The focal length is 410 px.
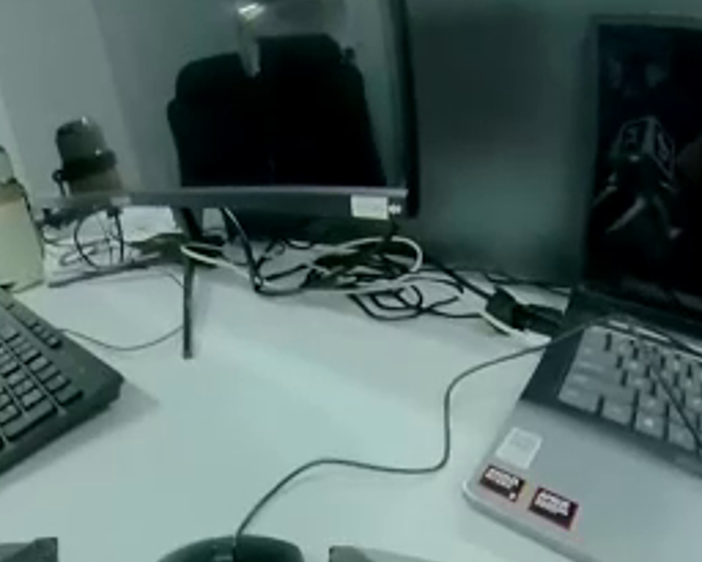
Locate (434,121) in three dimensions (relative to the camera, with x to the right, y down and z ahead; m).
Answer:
(0.077, -0.137, 0.379)

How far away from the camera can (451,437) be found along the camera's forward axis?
0.220 m

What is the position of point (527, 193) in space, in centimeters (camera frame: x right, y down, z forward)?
(14.5, -7.1, 35.6)

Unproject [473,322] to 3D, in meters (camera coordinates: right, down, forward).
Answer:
(0.096, 0.030, 0.341)

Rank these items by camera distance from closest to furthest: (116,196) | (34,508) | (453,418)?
(34,508) < (453,418) < (116,196)

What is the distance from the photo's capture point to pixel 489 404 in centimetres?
24.6

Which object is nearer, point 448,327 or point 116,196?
point 448,327

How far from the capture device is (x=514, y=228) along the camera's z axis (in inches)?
14.63

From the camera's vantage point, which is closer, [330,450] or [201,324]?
[330,450]

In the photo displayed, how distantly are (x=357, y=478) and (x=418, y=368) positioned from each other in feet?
0.343

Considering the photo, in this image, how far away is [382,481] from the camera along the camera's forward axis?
7.47 inches

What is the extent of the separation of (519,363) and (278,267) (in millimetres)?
270

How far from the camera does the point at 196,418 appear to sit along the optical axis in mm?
226

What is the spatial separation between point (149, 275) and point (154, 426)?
30.2 cm

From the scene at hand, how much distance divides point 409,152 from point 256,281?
0.236 m

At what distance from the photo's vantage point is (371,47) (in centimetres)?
20.3

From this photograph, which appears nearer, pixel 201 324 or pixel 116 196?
pixel 201 324

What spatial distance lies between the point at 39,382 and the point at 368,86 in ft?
0.879

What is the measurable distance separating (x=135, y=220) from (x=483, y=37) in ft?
2.026

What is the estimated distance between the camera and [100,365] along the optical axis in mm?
230

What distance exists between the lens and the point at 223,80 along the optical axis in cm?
25.5

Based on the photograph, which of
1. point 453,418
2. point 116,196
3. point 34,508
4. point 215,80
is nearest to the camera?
point 34,508

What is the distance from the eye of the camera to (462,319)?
34.4 centimetres
